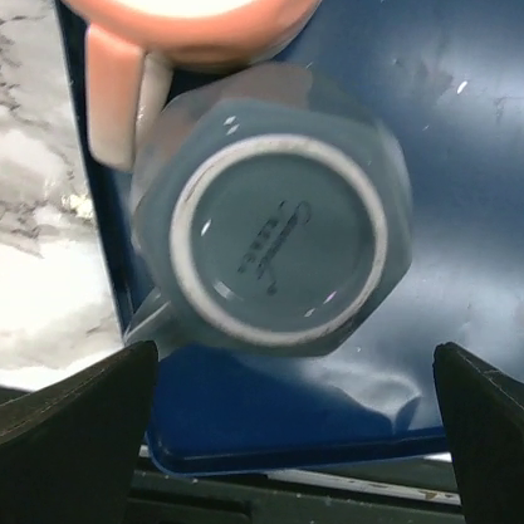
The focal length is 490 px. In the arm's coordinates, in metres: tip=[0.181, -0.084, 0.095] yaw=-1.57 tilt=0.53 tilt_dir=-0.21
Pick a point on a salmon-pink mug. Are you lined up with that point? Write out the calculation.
Salmon-pink mug: pixel (148, 29)
Going straight down, the gripper lands at: (279, 269)
Error right in the picture ~ -0.032 m
Error up in the picture ~ 0.087 m
Picture right, in the arm's axes = (cos(yaw), sin(yaw)) = (cos(-1.57), sin(-1.57)) = (0.001, -1.000)
Picture up, in the arm's axes = (-sin(yaw), cos(yaw)) = (1.000, 0.001)
Move = error right * picture right + error up * picture up = -0.032 * (0.001, -1.000) + 0.087 * (1.000, 0.001) = (0.087, 0.032) m
Goal = tip + move = (0.181, -0.084) + (0.087, 0.032) = (0.268, -0.052) m
Length of the move = sqrt(0.087**2 + 0.032**2) = 0.093 m
Lined up (within 0.02 m)? 0.093 >= 0.02, so no
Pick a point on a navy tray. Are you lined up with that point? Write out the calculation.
Navy tray: pixel (489, 78)
Going straight down, the gripper lands at: (279, 269)
Error right in the picture ~ 0.090 m
Error up in the picture ~ 0.081 m
Picture right, in the arm's axes = (cos(yaw), sin(yaw)) = (cos(-1.57), sin(-1.57)) = (0.001, -1.000)
Picture up, in the arm's axes = (-sin(yaw), cos(yaw)) = (1.000, 0.001)
Move = error right * picture right + error up * picture up = 0.090 * (0.001, -1.000) + 0.081 * (1.000, 0.001) = (0.081, -0.090) m
Goal = tip + move = (0.181, -0.084) + (0.081, -0.090) = (0.262, -0.174) m
Length of the move = sqrt(0.081**2 + (-0.090)**2) = 0.121 m
Lined up (within 0.02 m)? 0.121 >= 0.02, so no
